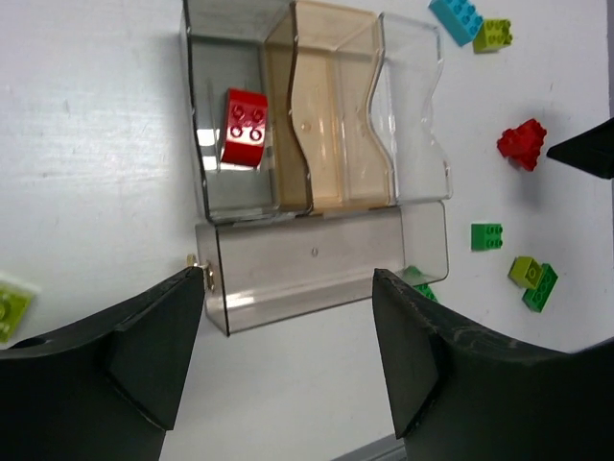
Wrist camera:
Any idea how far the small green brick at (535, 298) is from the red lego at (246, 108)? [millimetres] around 463 millimetres
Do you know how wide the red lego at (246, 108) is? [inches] around 1.3 inches
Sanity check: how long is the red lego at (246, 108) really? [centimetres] around 5.9 centimetres
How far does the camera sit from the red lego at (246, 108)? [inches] around 12.0 inches
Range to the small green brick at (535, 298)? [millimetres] around 513 millimetres
